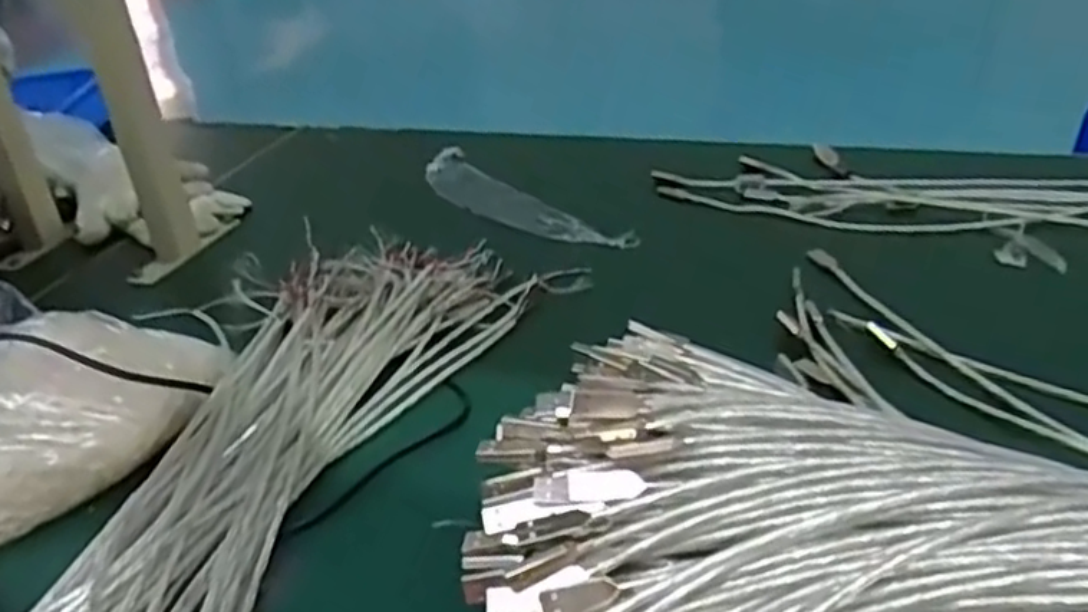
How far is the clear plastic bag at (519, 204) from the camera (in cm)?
88.3
